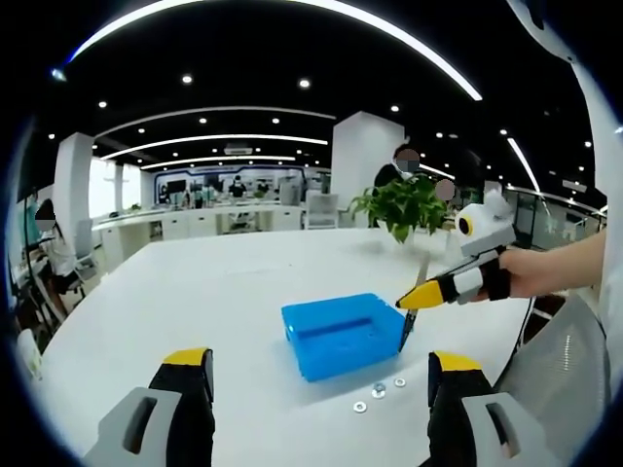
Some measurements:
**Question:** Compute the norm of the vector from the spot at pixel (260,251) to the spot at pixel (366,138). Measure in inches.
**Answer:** Around 119.5 inches.

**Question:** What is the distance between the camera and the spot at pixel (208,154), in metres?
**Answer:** Around 4.372 metres.

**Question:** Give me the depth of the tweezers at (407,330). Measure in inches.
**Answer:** Around 8.3 inches.

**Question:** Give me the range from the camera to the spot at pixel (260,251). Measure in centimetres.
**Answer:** Around 76.7 centimetres.

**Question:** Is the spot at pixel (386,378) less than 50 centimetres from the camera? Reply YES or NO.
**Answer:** YES.

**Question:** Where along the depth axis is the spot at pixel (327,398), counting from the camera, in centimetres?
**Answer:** Around 19.9 centimetres.

